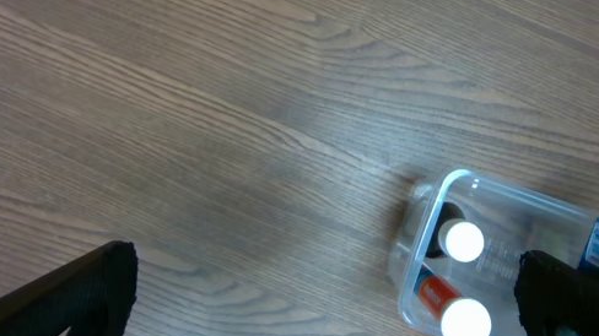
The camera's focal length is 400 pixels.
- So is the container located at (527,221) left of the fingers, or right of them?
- The container located at (527,221)? right.
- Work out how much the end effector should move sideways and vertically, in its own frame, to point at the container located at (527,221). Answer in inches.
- The gripper should go 8.4 inches right and 8.1 inches down.
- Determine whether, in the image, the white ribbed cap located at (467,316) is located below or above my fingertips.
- In the image, the white ribbed cap located at (467,316) is below the fingertips.
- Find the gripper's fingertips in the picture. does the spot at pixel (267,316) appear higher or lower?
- The spot at pixel (267,316) is lower in the picture.
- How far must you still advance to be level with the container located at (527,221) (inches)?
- 10.4 inches more.
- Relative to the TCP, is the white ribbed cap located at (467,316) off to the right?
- Yes.
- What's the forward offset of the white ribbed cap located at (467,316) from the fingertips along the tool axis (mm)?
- 114 millimetres along the approach axis.
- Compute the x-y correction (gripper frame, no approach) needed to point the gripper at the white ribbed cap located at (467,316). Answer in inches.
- You'd move 3.8 inches right and 6.5 inches down.
